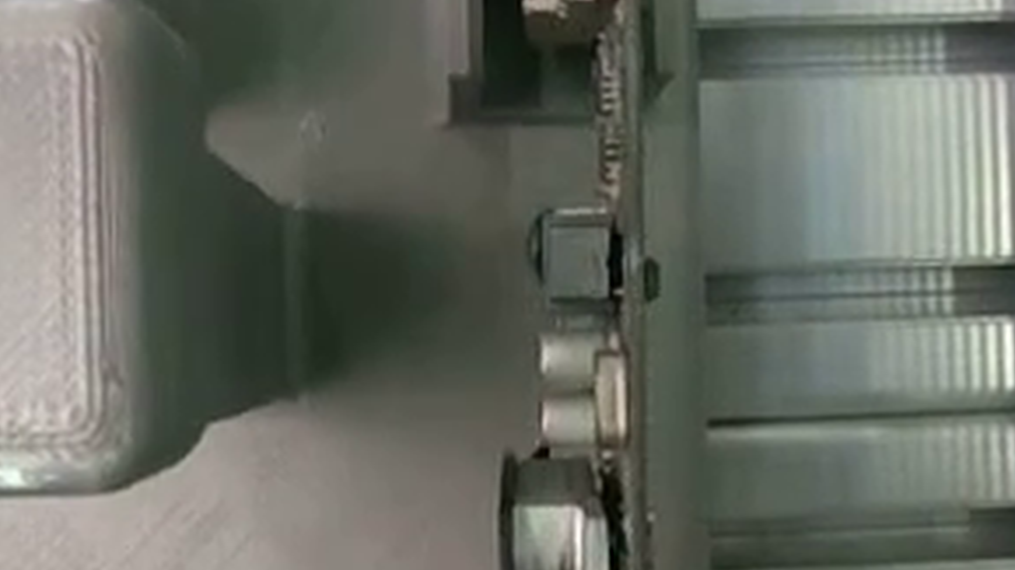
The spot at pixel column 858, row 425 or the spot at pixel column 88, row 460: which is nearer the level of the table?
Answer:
spot at pixel column 858, row 425
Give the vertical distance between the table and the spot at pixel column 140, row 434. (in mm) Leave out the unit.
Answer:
140
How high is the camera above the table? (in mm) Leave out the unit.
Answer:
219
